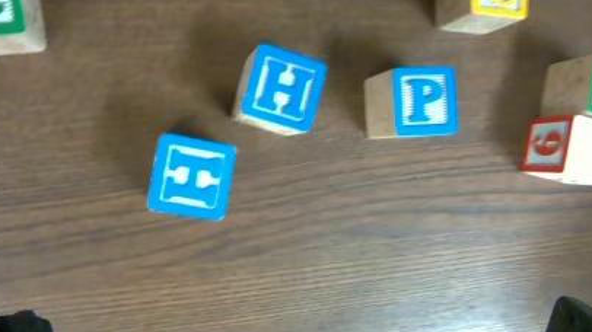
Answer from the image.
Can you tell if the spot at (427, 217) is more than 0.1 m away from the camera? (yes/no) yes
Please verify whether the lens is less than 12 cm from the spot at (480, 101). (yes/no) no
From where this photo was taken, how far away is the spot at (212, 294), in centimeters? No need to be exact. Around 22 cm.
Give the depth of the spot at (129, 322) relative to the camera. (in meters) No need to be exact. Looks like 0.21 m.
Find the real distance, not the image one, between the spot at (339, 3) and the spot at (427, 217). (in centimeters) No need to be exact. Just about 12 cm.
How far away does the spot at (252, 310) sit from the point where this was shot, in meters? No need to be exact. Somewhere near 0.22 m.
